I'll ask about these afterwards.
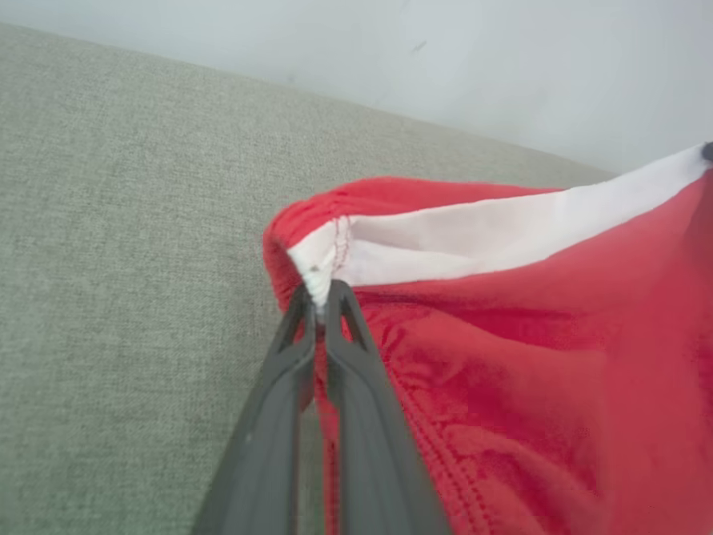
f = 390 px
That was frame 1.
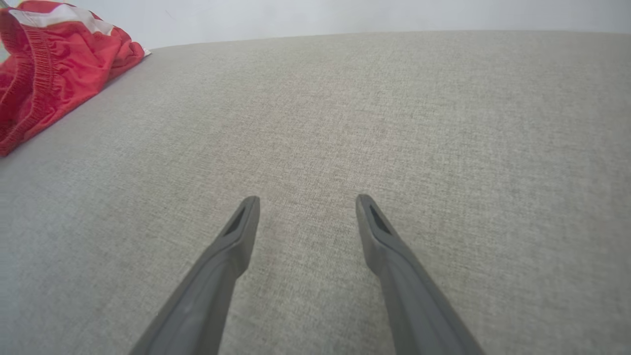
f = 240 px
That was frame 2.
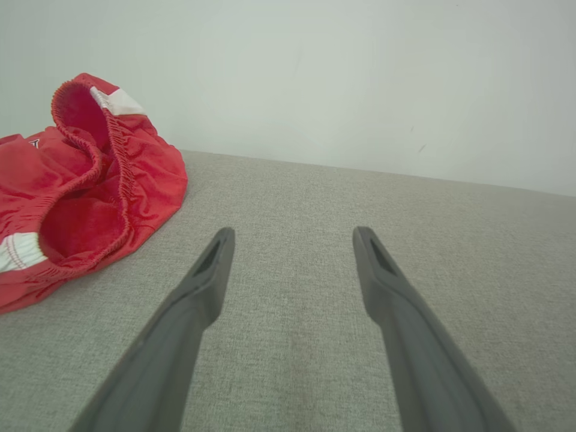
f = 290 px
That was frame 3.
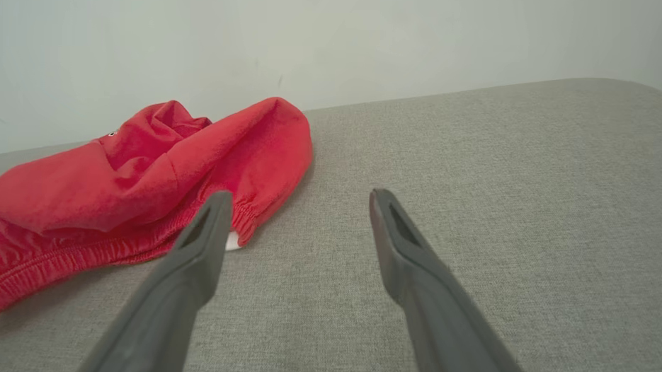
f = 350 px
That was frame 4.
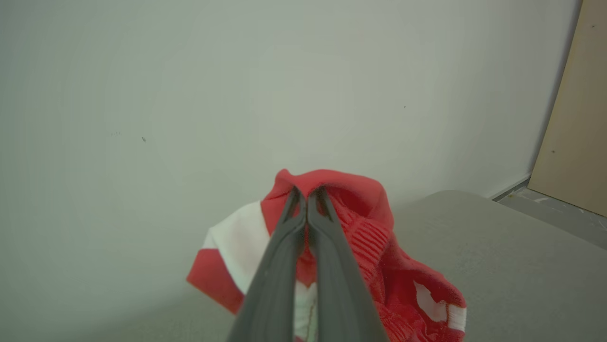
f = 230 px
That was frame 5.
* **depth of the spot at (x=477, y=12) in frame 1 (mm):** 407
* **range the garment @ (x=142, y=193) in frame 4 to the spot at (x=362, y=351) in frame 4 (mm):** 160
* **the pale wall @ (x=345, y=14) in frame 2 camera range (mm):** 414
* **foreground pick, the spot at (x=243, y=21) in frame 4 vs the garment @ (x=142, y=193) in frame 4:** garment @ (x=142, y=193) in frame 4
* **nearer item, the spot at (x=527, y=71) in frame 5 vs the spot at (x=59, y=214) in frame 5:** spot at (x=59, y=214) in frame 5
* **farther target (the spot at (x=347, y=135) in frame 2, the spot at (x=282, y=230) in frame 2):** spot at (x=347, y=135) in frame 2
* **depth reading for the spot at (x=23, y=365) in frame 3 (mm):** 168
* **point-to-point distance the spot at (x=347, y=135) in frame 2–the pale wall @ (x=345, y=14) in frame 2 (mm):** 388
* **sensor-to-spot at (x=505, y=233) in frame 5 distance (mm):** 414
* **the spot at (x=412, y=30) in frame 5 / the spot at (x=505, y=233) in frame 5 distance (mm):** 473
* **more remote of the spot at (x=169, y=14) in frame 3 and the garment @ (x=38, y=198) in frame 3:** spot at (x=169, y=14) in frame 3
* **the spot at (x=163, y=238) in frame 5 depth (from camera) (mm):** 451
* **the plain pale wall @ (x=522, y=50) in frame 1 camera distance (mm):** 449
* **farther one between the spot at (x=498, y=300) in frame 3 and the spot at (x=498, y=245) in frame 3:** spot at (x=498, y=245) in frame 3
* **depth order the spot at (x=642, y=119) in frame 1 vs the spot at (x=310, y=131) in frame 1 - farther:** spot at (x=642, y=119) in frame 1
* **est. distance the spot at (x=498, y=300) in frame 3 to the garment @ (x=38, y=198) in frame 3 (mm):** 353
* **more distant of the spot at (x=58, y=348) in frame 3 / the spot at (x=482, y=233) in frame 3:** spot at (x=482, y=233) in frame 3
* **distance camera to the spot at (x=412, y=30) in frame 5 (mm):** 526
